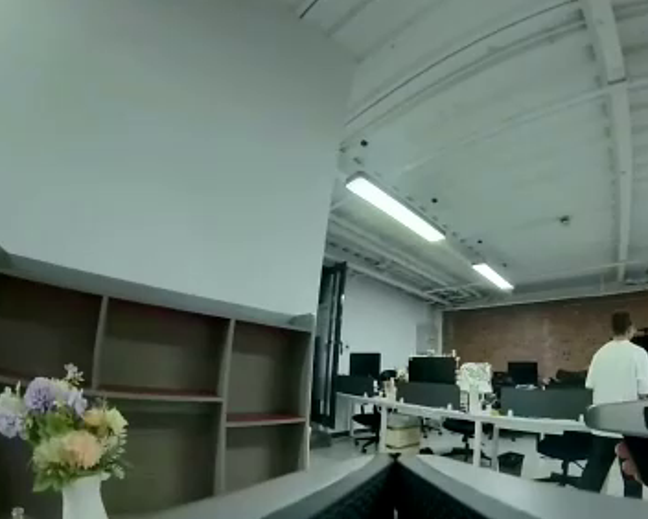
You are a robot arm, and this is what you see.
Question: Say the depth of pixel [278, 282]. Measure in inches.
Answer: Close to 38.3 inches.

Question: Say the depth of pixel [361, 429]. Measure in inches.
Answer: Close to 146.7 inches.

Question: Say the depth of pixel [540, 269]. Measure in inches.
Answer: Close to 145.0 inches.

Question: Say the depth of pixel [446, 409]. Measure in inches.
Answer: Close to 87.0 inches.

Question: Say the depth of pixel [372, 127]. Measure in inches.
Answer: Close to 83.2 inches.

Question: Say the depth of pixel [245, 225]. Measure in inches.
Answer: Close to 37.5 inches.

